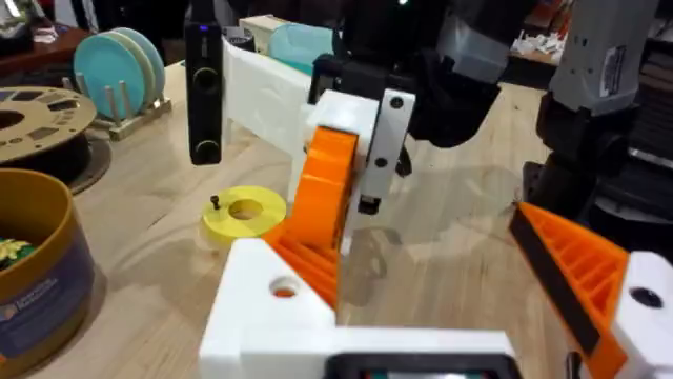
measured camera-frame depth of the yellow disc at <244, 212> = 17 inches.
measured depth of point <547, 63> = 64 inches.
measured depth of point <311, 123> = 7 inches.
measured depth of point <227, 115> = 13 inches.
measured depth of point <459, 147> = 24 inches.
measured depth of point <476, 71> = 11 inches.
